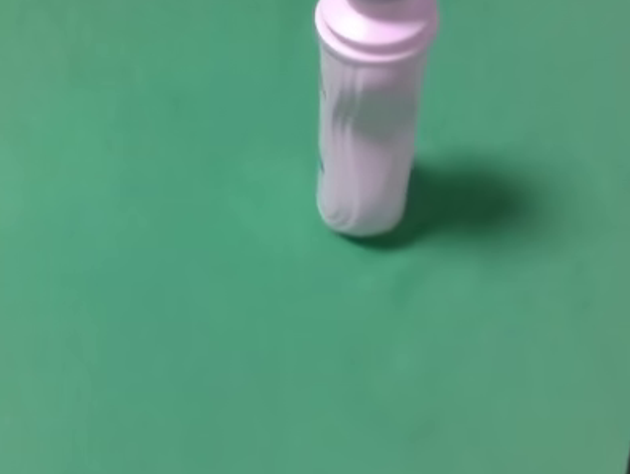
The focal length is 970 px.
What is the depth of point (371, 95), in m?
0.33
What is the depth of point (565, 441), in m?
0.35
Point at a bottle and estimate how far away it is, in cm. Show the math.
Position in the image: (378, 2)
Opposite edges: (320, 75), (422, 75)
Size in the image = 422 - 320 = 102 px
Real size ~ 3.4 cm
Depth = focal length * real size / size in the image = 970 * 3.4 / 102 = 32.3 cm
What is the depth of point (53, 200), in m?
0.43
